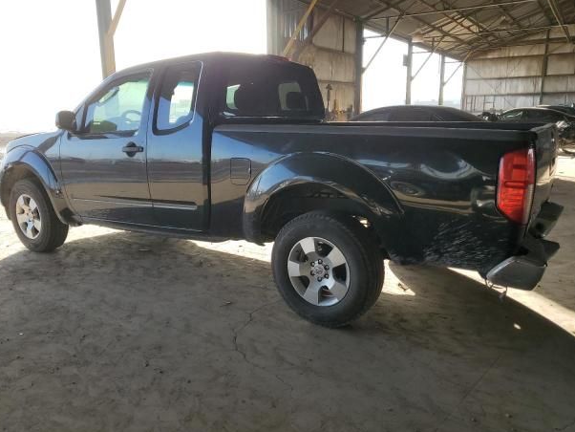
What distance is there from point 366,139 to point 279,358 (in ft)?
4.45

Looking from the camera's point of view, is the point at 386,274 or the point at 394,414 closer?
the point at 394,414

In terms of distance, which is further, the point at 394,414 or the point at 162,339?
the point at 162,339

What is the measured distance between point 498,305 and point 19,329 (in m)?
3.27

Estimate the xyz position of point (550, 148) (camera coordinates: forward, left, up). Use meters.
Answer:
(2.88, -1.66, 0.43)

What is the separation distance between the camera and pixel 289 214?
10.6 feet

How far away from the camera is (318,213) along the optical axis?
2883 millimetres

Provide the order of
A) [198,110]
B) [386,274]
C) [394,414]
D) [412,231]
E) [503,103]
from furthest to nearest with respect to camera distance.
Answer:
[503,103] > [386,274] > [198,110] > [412,231] > [394,414]

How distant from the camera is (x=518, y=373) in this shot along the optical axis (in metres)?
2.45

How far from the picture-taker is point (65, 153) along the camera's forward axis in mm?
4032

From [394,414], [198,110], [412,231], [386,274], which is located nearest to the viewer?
[394,414]

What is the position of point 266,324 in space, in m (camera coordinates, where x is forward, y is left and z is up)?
(3.00, 0.14, -0.72)

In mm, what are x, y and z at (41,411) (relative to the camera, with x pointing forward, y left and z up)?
(2117, 1150, -914)

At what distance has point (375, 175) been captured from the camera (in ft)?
8.55

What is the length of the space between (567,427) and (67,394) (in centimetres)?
234

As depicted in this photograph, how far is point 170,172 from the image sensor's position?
3388 millimetres

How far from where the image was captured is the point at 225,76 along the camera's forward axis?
3.34 meters

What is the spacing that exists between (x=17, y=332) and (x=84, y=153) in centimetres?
164

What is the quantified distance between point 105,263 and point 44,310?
3.37 ft

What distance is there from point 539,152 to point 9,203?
15.5ft

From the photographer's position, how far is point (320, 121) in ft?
13.8

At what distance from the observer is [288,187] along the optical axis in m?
2.88

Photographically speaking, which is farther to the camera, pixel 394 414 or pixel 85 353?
pixel 85 353
